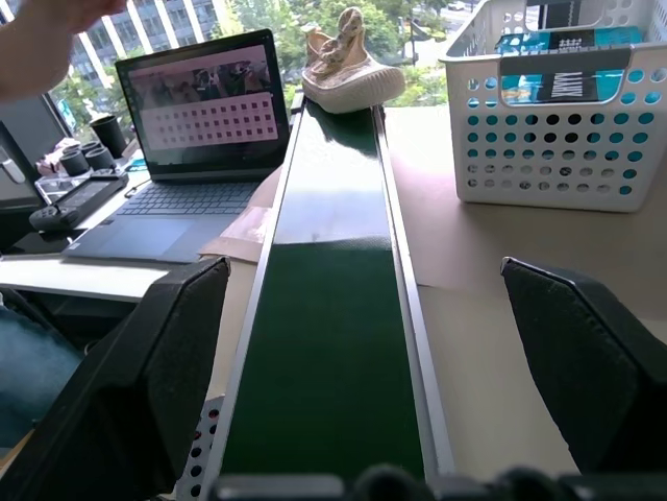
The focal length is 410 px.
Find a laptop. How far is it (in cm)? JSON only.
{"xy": [204, 101], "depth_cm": 64.1}
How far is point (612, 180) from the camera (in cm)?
31.9
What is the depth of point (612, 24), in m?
0.467
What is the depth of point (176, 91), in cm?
64.8
